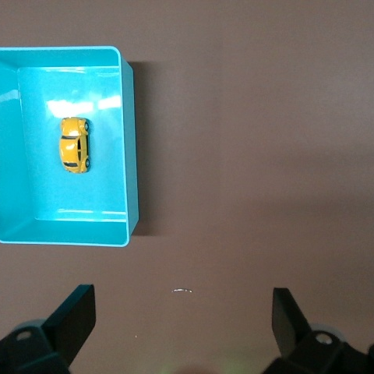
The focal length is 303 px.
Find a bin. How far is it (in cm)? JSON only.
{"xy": [129, 140], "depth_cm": 52.6}
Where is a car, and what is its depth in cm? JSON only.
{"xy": [75, 143], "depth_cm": 54.9}
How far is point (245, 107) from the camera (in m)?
0.554
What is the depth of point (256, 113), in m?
0.555
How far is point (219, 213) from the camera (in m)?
0.601
